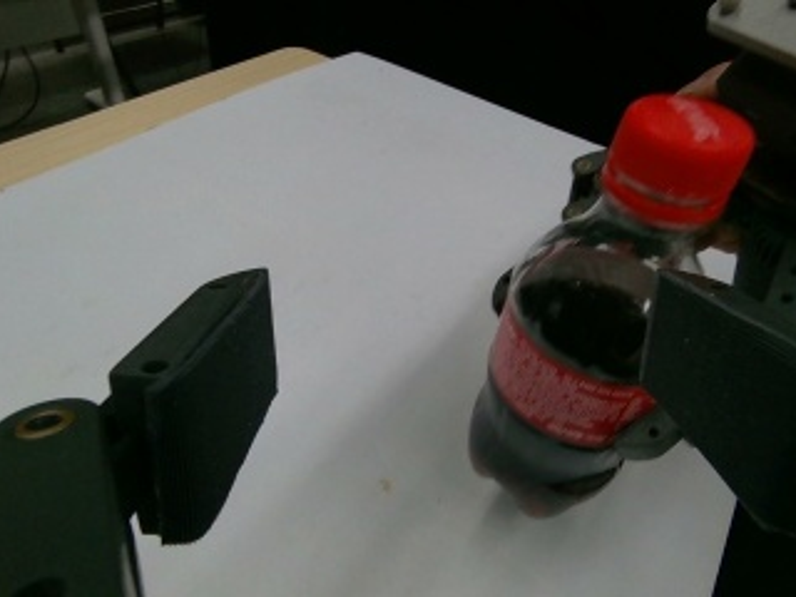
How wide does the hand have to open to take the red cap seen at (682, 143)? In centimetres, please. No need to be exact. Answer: 3 centimetres
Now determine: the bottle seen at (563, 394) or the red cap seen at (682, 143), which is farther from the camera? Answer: the bottle
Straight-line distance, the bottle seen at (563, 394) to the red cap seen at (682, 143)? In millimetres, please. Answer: 75 millimetres
